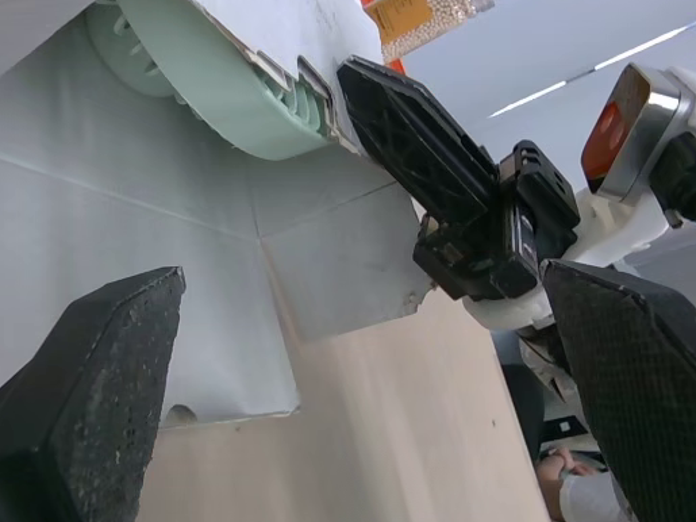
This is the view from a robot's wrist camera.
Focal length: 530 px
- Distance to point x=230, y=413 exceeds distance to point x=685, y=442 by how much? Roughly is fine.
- 15cm
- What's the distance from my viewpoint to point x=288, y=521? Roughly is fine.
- 22cm
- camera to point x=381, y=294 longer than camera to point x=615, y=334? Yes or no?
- yes
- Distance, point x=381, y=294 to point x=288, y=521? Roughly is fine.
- 10cm
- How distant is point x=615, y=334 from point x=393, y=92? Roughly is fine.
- 13cm
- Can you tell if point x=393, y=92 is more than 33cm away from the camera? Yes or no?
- no
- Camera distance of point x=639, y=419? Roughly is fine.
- 7cm
